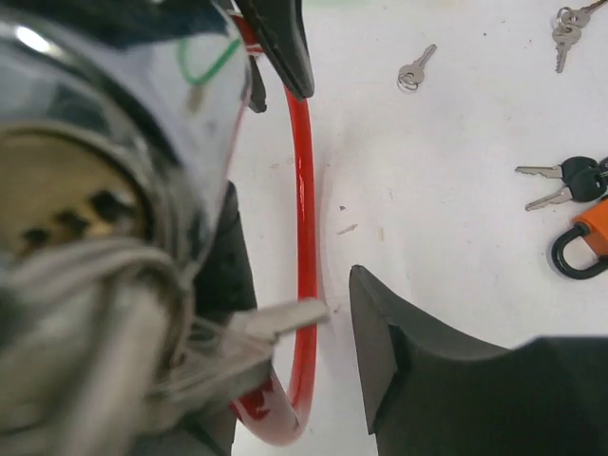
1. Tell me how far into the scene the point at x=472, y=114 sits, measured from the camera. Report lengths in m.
0.280 metres.
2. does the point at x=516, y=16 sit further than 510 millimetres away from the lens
No.
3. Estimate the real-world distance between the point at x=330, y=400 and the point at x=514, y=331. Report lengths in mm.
126 millimetres.
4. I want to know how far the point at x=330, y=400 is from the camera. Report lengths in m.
0.231 metres.
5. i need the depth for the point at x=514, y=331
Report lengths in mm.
236 millimetres.
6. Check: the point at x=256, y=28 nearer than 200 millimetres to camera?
Yes.
